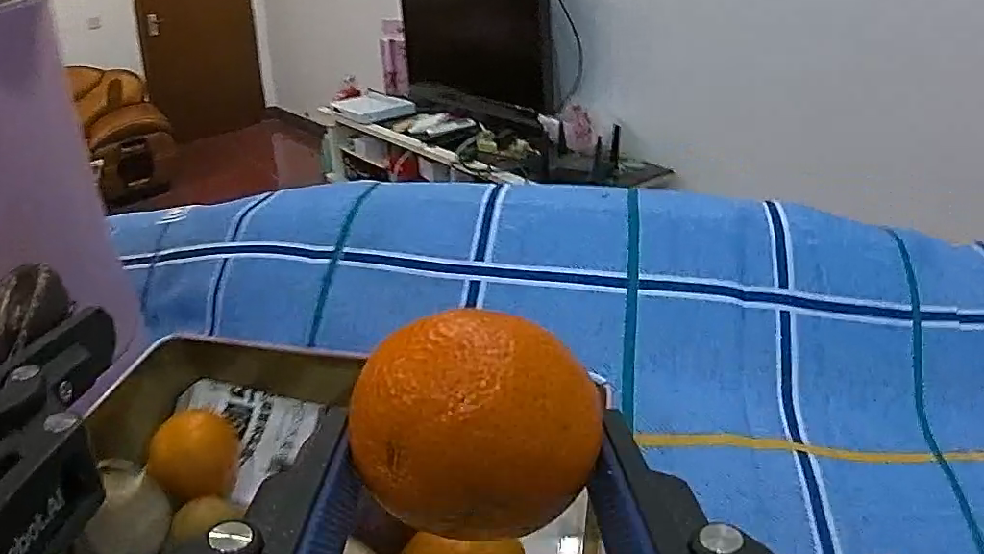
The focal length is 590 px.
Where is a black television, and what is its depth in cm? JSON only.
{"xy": [476, 27], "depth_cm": 178.7}
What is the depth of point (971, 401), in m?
0.22
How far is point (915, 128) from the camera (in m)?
0.94
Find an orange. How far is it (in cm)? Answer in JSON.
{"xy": [476, 417], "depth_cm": 9.4}
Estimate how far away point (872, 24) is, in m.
0.94
